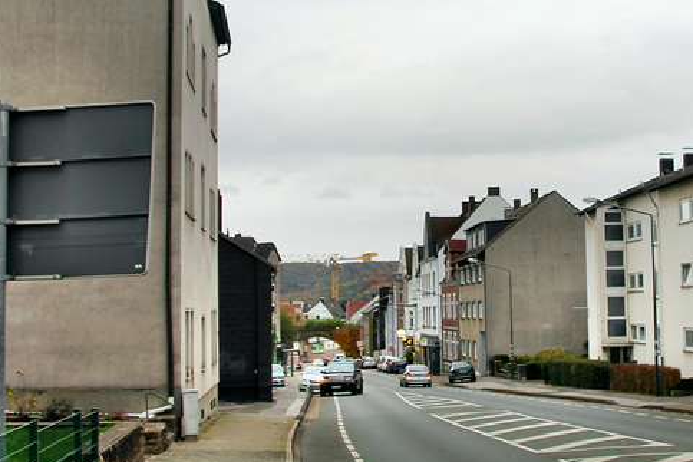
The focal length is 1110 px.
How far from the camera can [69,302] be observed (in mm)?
22948

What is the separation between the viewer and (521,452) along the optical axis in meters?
19.3

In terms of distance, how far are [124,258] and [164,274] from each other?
13783mm

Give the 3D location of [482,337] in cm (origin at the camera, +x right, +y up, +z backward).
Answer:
(911, -713, -7398)

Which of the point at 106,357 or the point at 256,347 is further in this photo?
the point at 256,347

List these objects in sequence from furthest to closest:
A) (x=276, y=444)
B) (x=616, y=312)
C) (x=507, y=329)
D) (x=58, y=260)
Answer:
(x=507, y=329), (x=616, y=312), (x=276, y=444), (x=58, y=260)

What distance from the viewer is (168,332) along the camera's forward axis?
22.9 m

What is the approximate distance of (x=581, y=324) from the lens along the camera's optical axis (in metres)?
72.9

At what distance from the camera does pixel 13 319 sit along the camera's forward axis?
907 inches

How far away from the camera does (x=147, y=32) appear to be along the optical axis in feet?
76.5

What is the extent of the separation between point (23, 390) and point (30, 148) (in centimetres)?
1378

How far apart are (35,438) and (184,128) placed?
48.4ft

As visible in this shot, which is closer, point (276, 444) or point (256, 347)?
point (276, 444)

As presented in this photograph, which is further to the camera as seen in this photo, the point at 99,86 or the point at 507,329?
the point at 507,329

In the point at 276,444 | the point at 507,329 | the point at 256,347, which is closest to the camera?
the point at 276,444

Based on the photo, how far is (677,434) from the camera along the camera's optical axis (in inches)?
856

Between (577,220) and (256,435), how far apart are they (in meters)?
52.4

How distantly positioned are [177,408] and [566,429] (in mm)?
8110

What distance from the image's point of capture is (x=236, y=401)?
135ft

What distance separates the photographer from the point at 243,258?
4139 cm

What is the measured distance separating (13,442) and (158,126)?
41.7ft

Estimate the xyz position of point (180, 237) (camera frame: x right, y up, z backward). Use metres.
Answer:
(-3.37, -0.11, -23.53)

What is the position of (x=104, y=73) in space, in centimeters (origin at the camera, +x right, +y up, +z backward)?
(-487, 321, -2324)
